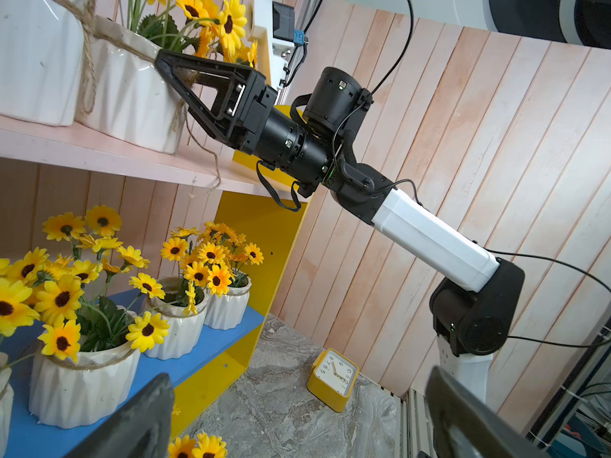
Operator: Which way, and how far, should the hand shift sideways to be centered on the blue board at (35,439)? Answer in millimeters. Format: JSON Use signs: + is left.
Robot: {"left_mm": 242}
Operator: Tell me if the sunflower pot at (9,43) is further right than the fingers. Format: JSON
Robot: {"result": false}
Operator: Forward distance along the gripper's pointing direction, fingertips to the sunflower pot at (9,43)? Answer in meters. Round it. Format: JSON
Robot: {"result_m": 0.10}
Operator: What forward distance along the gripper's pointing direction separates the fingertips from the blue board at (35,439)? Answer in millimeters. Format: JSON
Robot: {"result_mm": 67}
